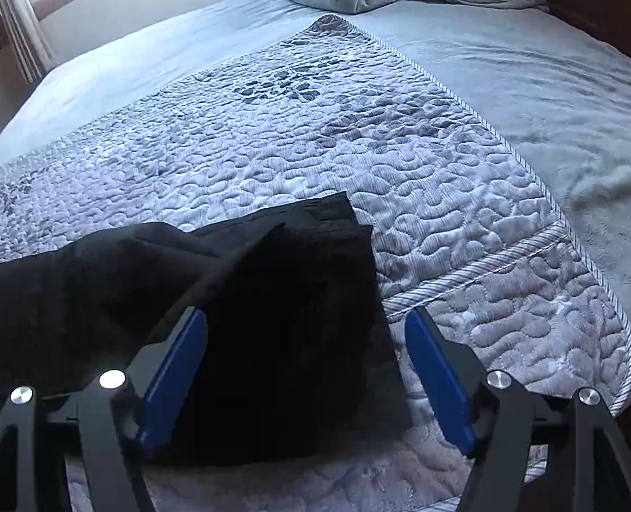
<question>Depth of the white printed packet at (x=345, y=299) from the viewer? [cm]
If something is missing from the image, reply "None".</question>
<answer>None</answer>
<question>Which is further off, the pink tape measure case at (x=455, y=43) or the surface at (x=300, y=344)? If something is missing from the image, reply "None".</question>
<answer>None</answer>
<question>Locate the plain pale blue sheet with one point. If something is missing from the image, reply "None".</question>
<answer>(x=582, y=84)</answer>
